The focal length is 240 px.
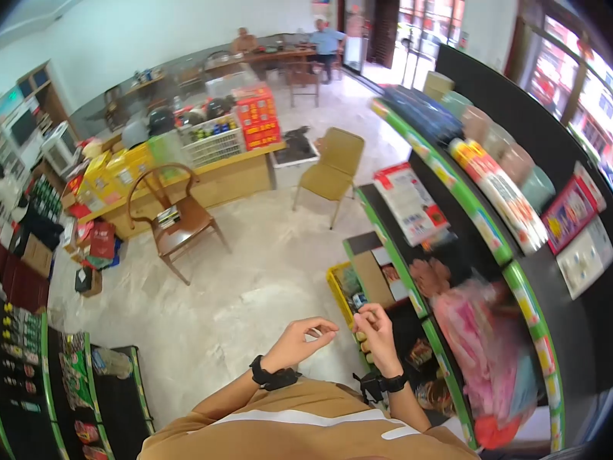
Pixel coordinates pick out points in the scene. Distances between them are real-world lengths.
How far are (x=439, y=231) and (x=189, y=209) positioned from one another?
160.8 centimetres

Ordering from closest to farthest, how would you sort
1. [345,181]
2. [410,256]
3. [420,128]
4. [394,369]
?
[394,369], [420,128], [410,256], [345,181]

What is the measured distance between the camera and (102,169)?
3.770 feet

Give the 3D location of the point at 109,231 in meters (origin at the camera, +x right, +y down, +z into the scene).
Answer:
(-1.736, 0.006, 1.551)

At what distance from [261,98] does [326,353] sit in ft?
5.869

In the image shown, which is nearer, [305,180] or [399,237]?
[399,237]

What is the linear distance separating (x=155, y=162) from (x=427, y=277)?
1.718m

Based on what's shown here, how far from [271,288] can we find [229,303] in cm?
34.3

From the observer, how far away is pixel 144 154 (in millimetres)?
1289

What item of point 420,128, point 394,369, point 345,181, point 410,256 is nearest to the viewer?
point 394,369

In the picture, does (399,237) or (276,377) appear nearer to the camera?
(276,377)

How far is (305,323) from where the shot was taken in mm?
411

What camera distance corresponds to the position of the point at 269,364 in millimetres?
382

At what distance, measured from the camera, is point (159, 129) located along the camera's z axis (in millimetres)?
1254

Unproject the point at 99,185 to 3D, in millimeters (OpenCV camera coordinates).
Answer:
(-1533, -347, 1220)

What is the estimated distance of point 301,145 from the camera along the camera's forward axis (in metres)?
2.194

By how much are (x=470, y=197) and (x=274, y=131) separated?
57.83 inches

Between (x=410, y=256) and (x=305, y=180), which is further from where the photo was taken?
(x=305, y=180)

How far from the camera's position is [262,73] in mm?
3286

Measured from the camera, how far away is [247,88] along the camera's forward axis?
4.975 ft

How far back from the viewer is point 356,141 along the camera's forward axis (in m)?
1.703

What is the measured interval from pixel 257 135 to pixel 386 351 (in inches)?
62.24

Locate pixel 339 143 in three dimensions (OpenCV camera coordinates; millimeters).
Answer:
(252, -649, 1678)
